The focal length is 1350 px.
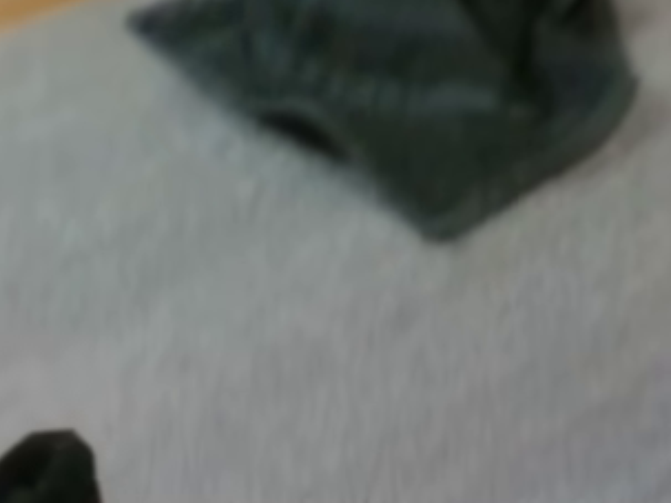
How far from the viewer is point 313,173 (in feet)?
1.970

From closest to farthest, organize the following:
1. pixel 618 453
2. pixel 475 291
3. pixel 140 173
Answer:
pixel 618 453
pixel 475 291
pixel 140 173

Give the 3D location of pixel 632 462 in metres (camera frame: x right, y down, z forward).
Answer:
(0.103, 0.073, 0.468)

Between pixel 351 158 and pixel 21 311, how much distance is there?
16.0 centimetres

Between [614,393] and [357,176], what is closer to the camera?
[614,393]

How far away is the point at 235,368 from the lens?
0.513 metres

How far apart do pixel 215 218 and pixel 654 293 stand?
18.7 cm

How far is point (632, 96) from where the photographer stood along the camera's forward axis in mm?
624

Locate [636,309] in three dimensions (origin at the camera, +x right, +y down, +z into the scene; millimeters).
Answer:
(118, 23, 524)

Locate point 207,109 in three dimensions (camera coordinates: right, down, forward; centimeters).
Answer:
(-6.1, -6.7, 64.1)

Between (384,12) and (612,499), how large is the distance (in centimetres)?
28.1

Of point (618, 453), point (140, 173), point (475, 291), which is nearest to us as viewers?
point (618, 453)

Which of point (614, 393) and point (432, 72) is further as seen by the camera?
point (432, 72)

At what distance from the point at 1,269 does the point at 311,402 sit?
151mm

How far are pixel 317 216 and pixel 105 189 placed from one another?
0.097 meters

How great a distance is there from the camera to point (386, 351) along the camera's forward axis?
51.5 cm

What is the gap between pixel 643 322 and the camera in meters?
0.518

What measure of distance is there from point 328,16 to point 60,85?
0.135m

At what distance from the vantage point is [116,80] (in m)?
0.663

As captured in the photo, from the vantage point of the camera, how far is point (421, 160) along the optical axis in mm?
573

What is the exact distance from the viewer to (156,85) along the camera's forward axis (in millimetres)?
660

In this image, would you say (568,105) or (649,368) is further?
(568,105)

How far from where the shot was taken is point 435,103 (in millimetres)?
621
